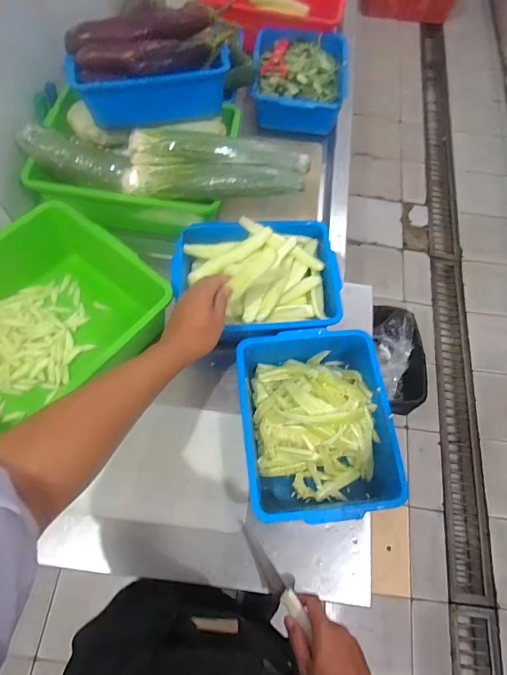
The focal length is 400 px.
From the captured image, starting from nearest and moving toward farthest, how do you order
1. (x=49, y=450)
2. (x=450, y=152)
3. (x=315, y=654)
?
(x=49, y=450) → (x=315, y=654) → (x=450, y=152)

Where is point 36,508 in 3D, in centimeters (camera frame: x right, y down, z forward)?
(-19.9, 15.8, 36.7)

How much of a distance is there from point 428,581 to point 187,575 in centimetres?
117.2

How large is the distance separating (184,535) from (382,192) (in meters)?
2.007

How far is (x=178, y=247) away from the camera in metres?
0.768

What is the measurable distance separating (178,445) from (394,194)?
1.917 metres

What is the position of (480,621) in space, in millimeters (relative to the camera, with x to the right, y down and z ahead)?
(827, 1037, 1416)

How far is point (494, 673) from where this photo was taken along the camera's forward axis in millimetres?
1288

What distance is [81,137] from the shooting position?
88.3 centimetres

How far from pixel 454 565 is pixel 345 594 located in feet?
3.617

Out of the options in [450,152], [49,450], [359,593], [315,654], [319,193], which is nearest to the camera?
[49,450]

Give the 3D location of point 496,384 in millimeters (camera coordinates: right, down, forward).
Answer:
(1056, 207, 1734)

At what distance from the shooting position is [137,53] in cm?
78.6

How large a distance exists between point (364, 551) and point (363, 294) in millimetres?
502

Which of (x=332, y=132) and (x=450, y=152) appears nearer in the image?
(x=332, y=132)

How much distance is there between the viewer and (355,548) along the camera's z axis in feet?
2.130

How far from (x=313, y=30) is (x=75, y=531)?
4.137 feet

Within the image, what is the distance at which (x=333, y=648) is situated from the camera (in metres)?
0.487

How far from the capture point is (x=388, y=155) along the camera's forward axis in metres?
2.238

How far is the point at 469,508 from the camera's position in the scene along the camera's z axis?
1579mm

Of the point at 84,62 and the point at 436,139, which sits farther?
the point at 436,139

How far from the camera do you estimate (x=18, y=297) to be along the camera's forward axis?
782 mm

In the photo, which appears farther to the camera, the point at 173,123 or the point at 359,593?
the point at 173,123
